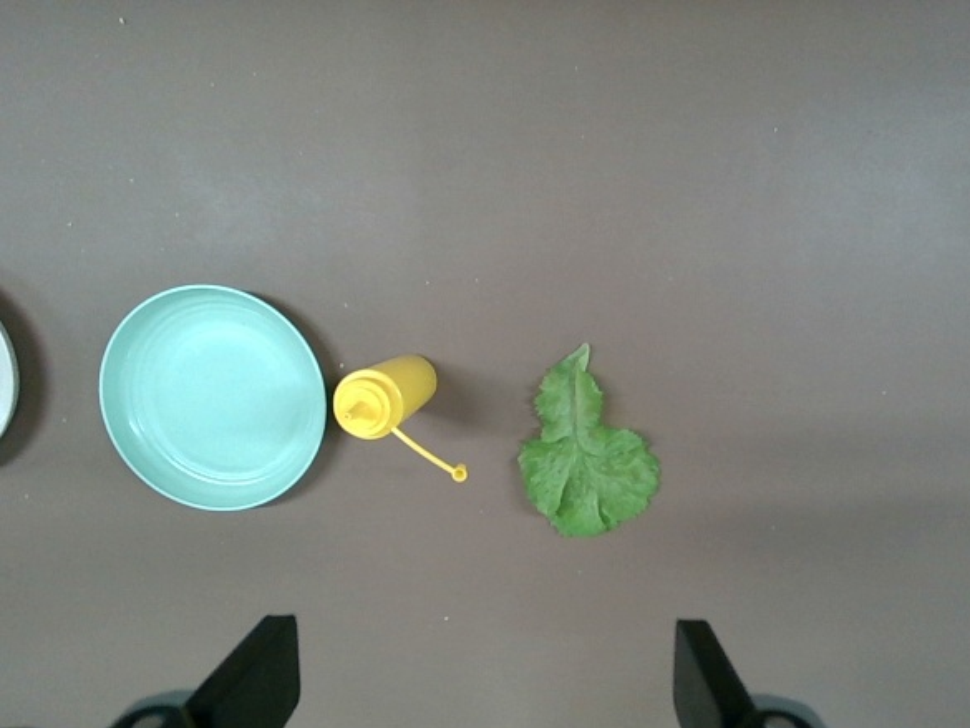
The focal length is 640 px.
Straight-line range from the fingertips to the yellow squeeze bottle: 28 centimetres.
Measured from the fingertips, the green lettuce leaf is 41 centimetres away.
